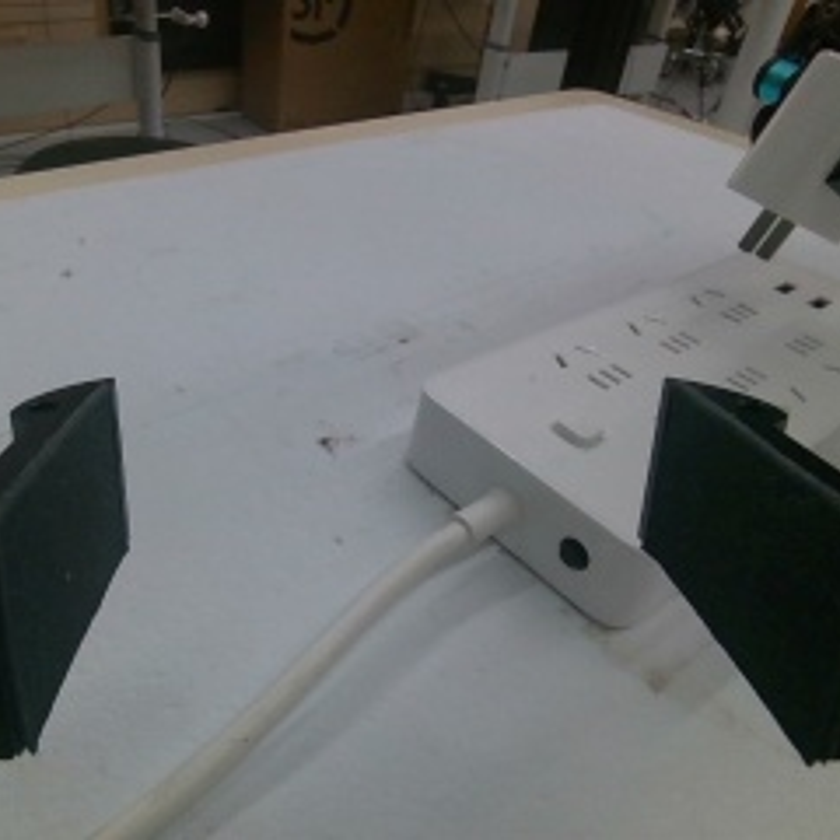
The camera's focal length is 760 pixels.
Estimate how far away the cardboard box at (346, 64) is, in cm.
271.9
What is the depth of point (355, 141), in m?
0.510
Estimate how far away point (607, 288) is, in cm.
36.3
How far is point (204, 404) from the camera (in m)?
0.264
